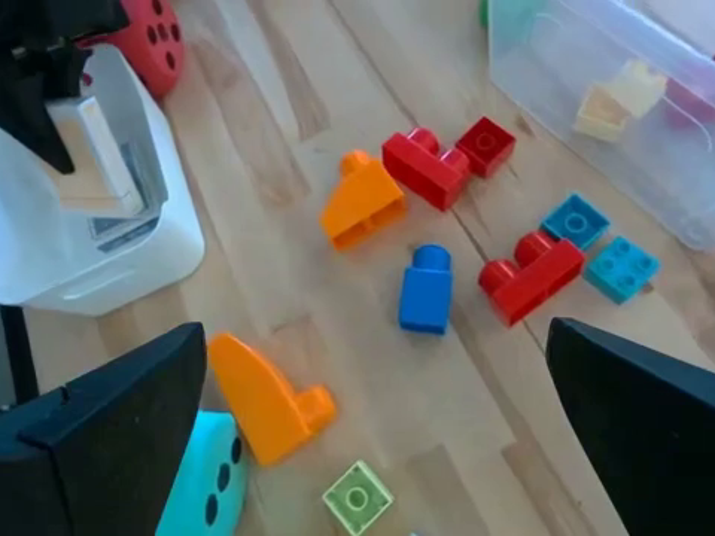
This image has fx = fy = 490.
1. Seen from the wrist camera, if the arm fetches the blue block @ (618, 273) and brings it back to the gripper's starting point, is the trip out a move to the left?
no
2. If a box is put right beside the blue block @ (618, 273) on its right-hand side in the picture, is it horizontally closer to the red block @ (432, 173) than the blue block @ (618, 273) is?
no
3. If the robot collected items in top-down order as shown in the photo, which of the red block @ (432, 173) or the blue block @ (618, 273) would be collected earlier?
the red block
